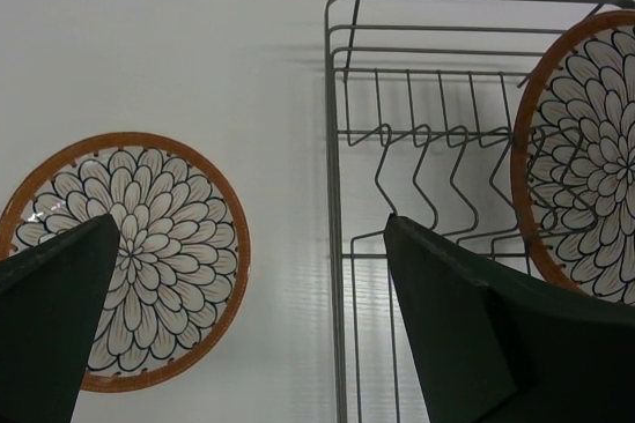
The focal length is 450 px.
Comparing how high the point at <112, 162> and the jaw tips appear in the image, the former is higher.
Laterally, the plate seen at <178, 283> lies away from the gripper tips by 7 centimeters left.
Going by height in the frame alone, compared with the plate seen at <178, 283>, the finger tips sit higher.
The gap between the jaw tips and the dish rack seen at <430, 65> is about 37 centimeters.
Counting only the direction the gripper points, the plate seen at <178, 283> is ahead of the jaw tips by 9 centimeters.
